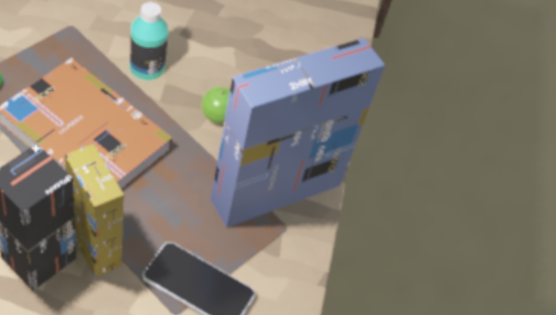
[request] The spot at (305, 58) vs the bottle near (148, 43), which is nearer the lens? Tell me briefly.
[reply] Going with the spot at (305, 58).
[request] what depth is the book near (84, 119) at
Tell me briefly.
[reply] 4.4 ft.
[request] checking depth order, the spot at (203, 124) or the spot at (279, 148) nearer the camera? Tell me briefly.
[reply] The spot at (279, 148), by the look of it.
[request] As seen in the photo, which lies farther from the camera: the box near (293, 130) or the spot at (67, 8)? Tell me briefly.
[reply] Looks like the spot at (67, 8).
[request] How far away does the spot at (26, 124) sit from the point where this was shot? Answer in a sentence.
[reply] It's 4.3 ft away.
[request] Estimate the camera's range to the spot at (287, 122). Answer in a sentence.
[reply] I'd say 3.7 ft.
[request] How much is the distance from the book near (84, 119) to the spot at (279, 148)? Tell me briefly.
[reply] About 1.1 ft, straight-line.
